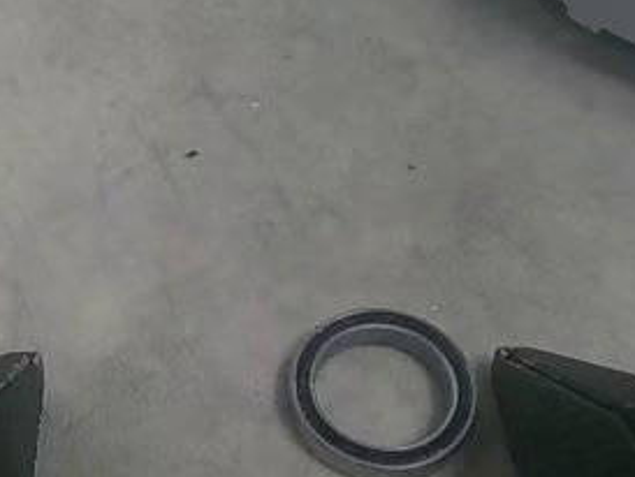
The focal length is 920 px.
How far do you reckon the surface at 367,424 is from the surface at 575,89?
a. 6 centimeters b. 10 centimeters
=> a
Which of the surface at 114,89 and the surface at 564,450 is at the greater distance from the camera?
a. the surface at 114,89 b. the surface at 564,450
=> a
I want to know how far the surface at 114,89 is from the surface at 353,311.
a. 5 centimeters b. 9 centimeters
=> a
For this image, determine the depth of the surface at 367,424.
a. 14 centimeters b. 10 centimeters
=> b
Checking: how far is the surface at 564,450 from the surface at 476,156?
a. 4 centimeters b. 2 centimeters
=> a
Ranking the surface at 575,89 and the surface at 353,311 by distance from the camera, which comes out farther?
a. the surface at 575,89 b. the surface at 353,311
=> a
